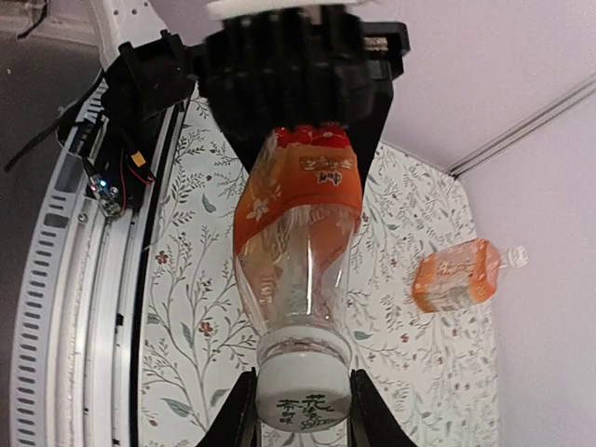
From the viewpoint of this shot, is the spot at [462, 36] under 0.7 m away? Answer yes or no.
Yes
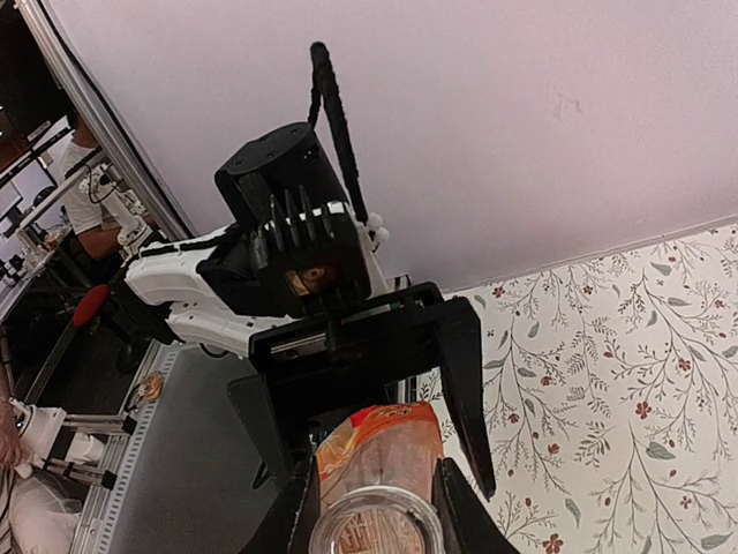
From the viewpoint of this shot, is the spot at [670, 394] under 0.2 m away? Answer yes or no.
No
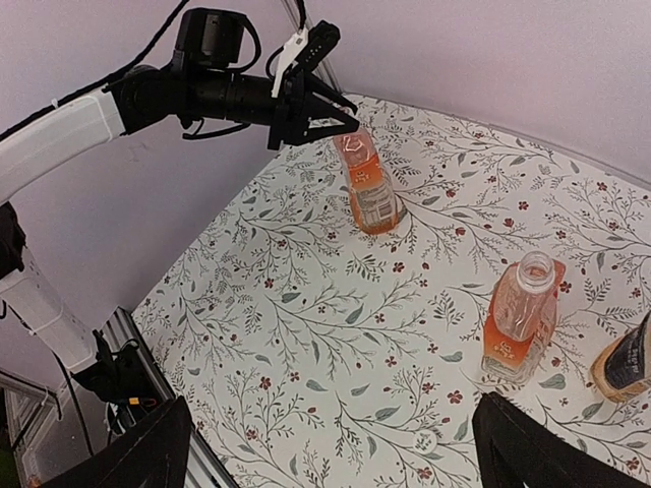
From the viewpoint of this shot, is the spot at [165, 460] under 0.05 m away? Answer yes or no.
No
